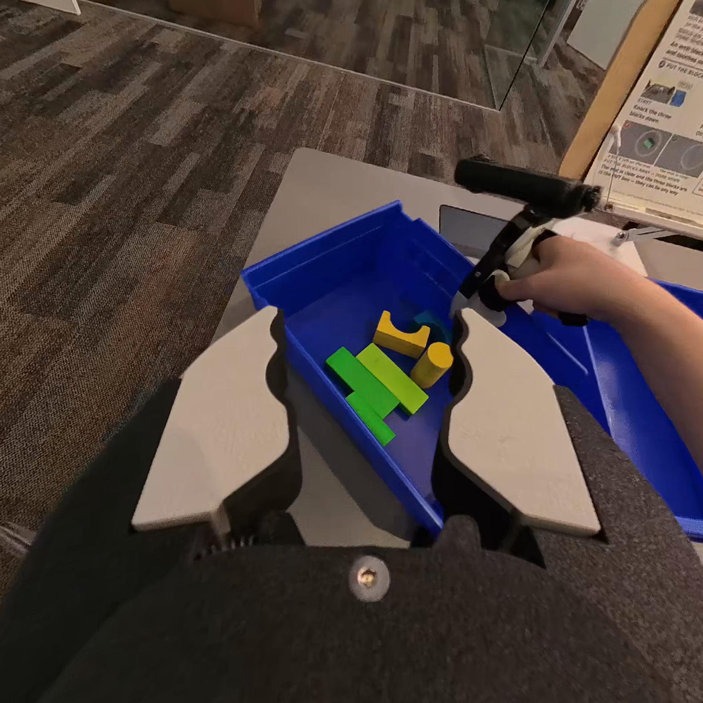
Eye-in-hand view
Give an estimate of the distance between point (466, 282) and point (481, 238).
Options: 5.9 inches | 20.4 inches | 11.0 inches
11.0 inches
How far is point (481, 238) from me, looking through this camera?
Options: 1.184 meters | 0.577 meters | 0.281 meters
0.577 meters
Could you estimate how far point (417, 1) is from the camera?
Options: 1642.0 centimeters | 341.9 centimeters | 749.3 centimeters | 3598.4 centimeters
341.9 centimeters
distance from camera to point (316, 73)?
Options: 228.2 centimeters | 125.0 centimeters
228.2 centimeters
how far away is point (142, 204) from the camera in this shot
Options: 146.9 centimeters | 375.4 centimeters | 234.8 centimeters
146.9 centimeters
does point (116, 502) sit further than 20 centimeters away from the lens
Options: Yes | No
No
